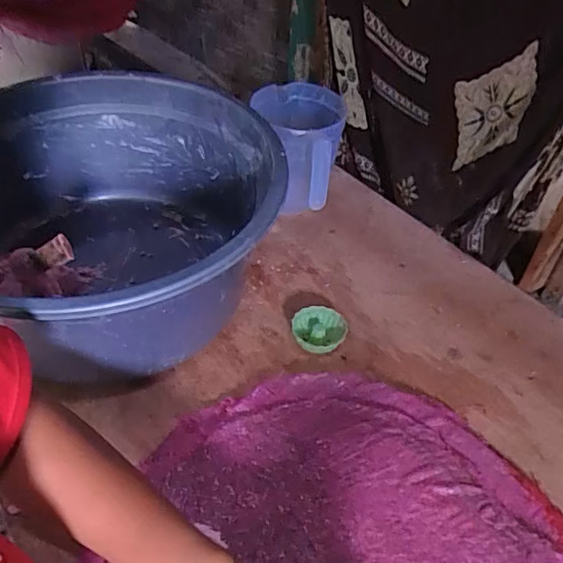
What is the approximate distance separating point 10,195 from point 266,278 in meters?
0.35

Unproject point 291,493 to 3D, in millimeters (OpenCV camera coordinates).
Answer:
(9, 196, 489)

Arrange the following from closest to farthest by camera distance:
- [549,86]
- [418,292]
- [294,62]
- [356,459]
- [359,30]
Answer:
[356,459]
[549,86]
[418,292]
[359,30]
[294,62]

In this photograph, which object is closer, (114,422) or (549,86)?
(114,422)

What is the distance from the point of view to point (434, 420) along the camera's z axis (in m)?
0.55

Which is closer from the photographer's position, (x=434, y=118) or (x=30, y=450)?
(x=30, y=450)

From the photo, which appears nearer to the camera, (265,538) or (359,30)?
(265,538)

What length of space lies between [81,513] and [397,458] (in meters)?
0.30

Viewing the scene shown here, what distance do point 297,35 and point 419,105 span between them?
41.2 centimetres

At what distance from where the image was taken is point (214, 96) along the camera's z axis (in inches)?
26.75

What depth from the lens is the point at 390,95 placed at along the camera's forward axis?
31.52 inches

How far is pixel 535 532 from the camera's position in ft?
1.54

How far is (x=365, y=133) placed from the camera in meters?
0.88

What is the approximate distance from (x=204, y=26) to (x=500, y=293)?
100.7 cm

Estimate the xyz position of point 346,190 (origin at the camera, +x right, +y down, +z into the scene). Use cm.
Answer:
(9.7, -13.8, 87.4)

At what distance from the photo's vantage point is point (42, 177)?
729 mm

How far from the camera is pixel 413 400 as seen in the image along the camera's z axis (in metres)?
0.57

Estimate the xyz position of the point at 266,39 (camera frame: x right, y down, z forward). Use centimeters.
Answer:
(-3.7, -52.1, 123.9)

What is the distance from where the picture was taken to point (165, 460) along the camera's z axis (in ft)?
1.65

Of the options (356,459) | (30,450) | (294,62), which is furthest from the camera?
(294,62)

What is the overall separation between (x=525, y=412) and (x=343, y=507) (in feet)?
0.77

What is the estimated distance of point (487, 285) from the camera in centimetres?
73.5

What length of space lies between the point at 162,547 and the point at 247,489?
5.56 inches
